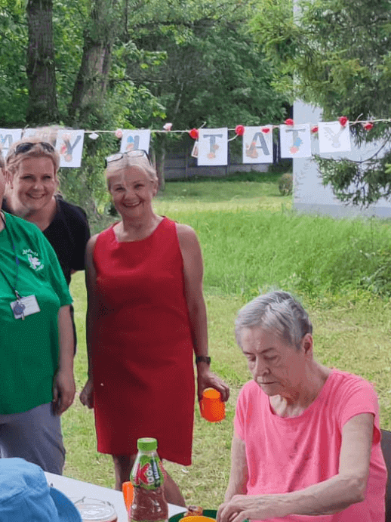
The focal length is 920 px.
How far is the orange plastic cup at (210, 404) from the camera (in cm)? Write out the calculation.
Opposite edges: (212, 387), (212, 422)
True span ≈ 13.4 cm
Span in the image = 422 − 387 = 35 px
Depth = focal length × true span ÷ span in the image = 920 × 13.4 ÷ 35 = 352.2 cm
